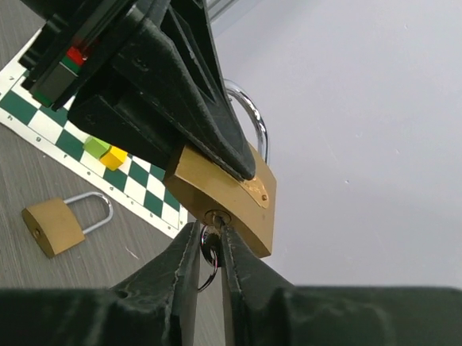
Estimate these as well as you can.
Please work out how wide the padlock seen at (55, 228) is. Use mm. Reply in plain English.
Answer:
Just about 52mm.
